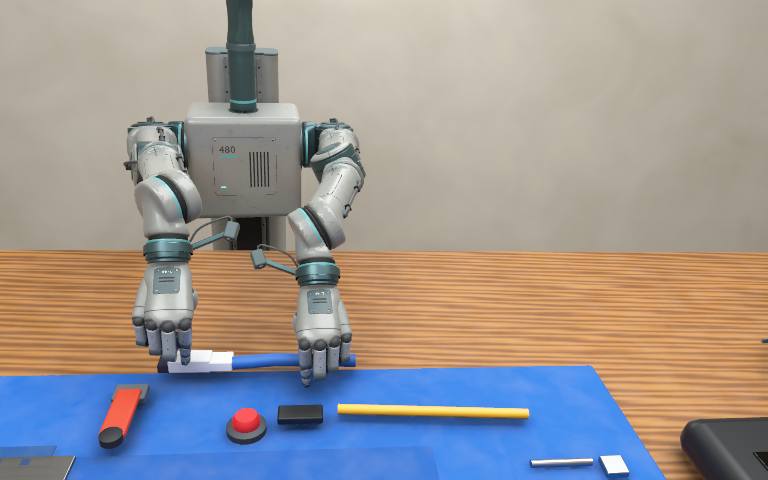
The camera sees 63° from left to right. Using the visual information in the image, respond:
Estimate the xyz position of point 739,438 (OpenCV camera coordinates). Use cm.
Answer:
(44.9, 25.1, 79.7)

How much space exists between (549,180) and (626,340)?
154.6 cm

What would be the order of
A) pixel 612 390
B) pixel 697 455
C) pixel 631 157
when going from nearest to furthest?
pixel 697 455 < pixel 612 390 < pixel 631 157

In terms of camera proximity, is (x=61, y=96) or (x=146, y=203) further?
(x=61, y=96)

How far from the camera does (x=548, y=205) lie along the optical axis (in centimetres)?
261.0

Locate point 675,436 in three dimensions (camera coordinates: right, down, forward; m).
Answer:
(0.406, 0.274, 0.879)

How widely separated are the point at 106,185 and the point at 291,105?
3.885 ft

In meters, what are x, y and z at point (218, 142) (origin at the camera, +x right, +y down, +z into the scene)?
(-0.371, -0.219, 1.416)

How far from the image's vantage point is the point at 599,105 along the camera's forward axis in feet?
8.032

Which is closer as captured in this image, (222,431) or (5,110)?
(222,431)

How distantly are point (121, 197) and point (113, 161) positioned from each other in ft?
0.472

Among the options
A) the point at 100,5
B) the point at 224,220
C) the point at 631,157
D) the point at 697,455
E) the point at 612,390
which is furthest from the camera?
the point at 631,157

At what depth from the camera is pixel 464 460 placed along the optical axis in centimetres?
80.3

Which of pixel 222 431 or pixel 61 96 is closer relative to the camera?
pixel 222 431

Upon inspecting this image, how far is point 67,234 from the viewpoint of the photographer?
8.044ft

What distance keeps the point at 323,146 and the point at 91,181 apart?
1388 millimetres

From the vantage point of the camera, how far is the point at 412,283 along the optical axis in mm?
1238

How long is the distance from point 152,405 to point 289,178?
72.9 centimetres

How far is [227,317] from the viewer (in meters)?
1.092

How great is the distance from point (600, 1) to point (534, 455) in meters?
1.946

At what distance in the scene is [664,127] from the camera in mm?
2515

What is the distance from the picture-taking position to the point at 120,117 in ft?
7.491

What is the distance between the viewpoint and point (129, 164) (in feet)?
3.829
